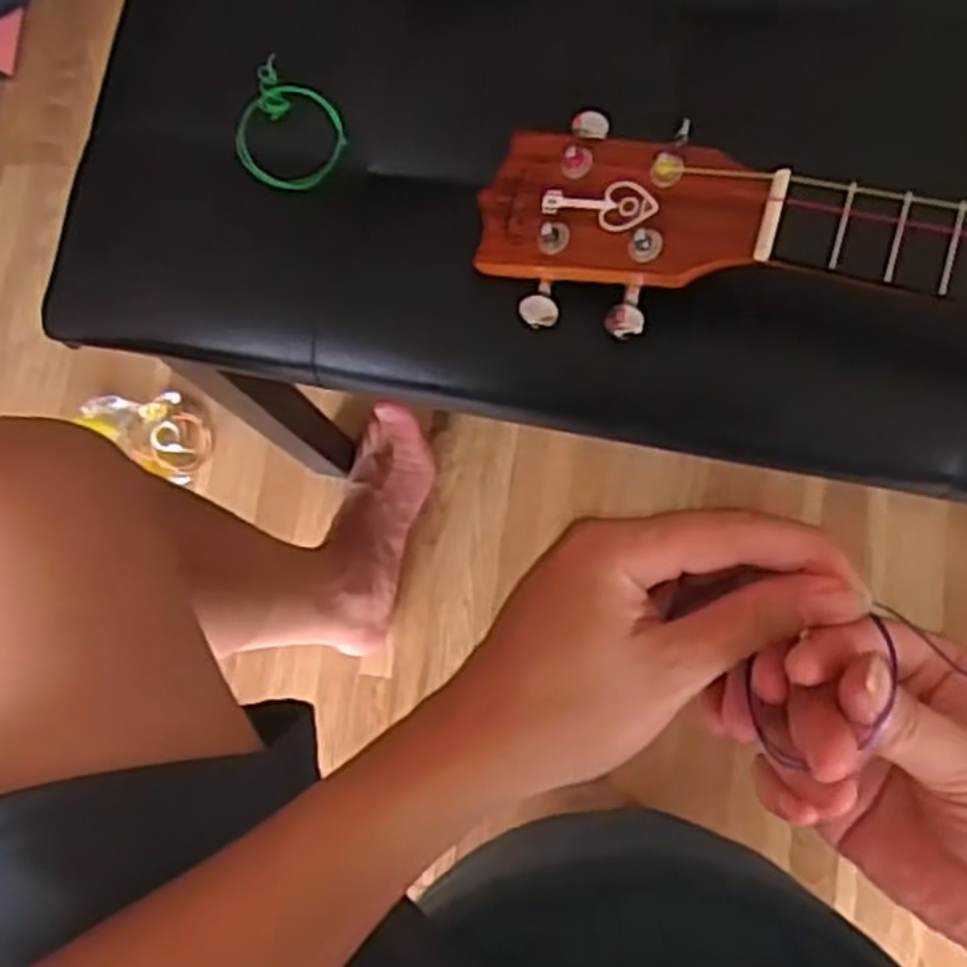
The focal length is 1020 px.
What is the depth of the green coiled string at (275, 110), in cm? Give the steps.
Edge pixels: (246, 105), (331, 174)
Actual size: about 4.9 cm
Size in pixels = sqrt((331 - 246)^2 + (174 - 105)^2) = 109 px
Distance from the camera = focal length * actual size / size in pixels = 1020 * 4.9 / 109 = 45.9 cm
